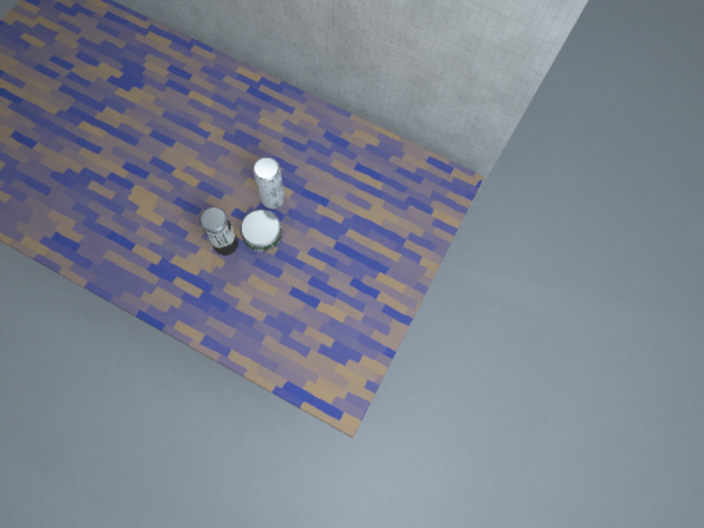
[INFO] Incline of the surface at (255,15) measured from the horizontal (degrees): 90°
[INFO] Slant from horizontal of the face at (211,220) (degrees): 1°
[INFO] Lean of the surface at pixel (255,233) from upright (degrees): 90°
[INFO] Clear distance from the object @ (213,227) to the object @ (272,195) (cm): 9.2 cm
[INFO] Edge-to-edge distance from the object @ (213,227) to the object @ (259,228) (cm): 1.1 cm
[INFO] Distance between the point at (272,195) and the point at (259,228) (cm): 7.4 cm
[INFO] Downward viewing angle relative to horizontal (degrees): 70°
